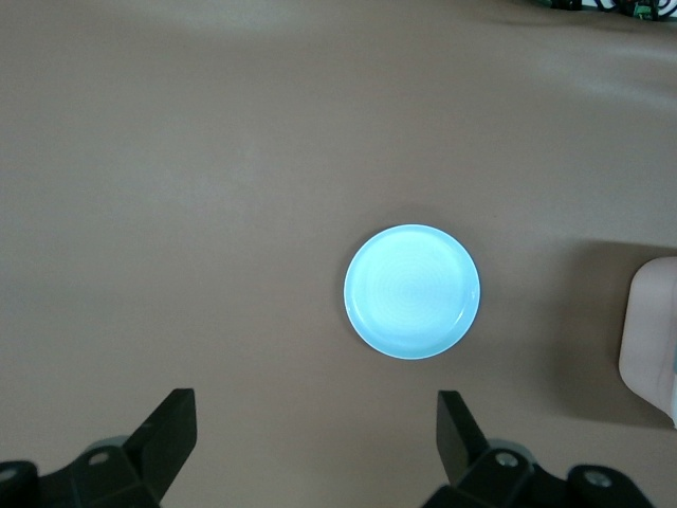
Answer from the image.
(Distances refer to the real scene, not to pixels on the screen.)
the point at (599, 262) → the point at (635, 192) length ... 11.0 cm
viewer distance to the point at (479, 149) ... 57.0 cm
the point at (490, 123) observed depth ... 56.7 cm
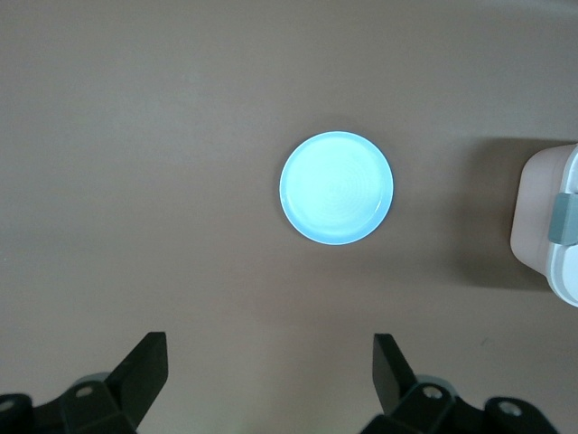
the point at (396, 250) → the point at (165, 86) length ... 47.6 cm
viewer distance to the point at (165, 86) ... 57.4 cm
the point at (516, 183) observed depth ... 58.3 cm
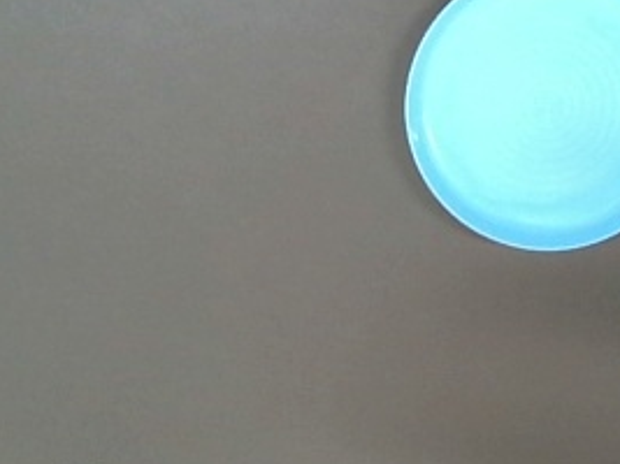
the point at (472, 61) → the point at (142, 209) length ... 24.5 cm
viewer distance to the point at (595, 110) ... 56.6 cm
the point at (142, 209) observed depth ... 63.3 cm
